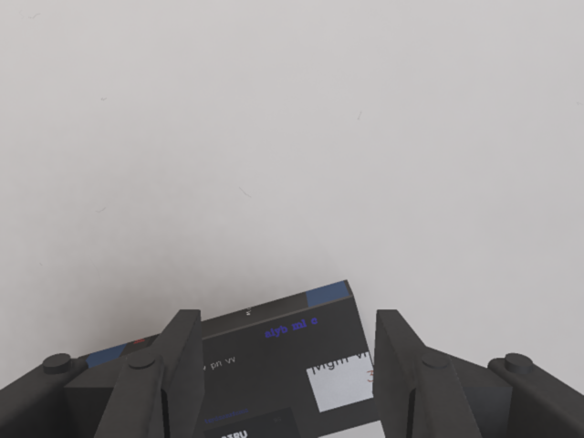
the box at column 281, row 368 distance from lens	23 cm
distance from camera to point column 223, row 48	21 cm
depth reading for point column 0, row 3	20 cm
sensor-to-point column 360, row 395 distance	23 cm
point column 484, row 238 depth value	24 cm
point column 462, row 177 distance from viewpoint	23 cm
